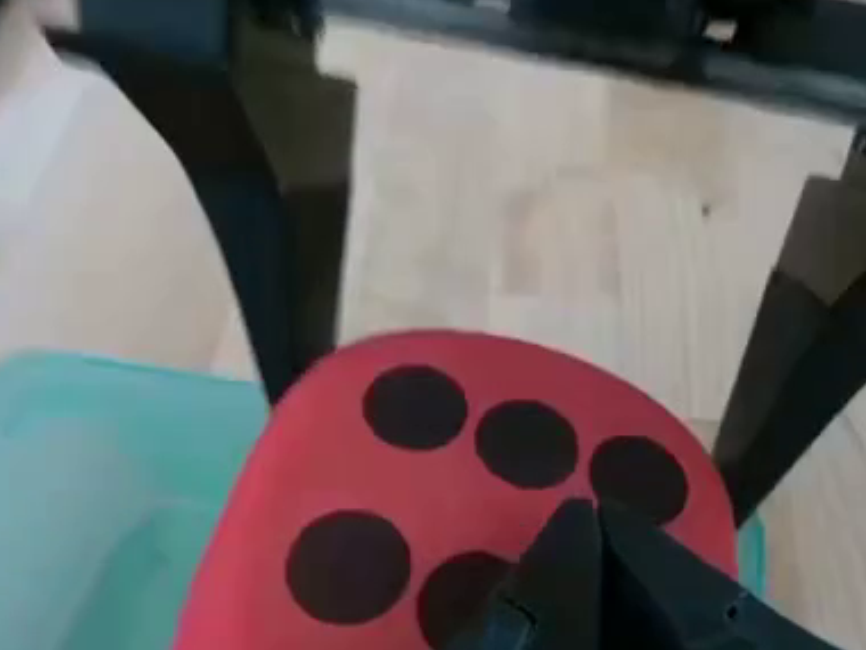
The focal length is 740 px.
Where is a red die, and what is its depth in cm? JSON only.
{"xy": [436, 436], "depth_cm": 10.8}
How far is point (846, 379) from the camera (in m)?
0.12
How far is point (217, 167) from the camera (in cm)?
10.9
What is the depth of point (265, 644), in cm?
8.7
